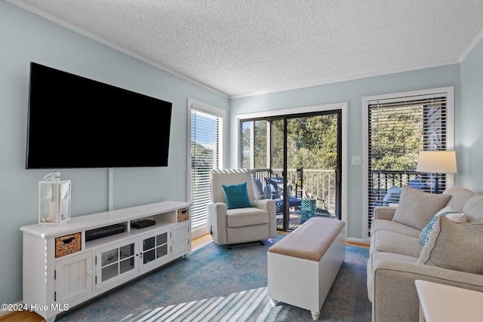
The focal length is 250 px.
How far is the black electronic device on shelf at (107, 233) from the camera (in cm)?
227.7
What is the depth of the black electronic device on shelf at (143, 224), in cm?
262.3
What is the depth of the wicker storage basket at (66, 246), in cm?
187.0
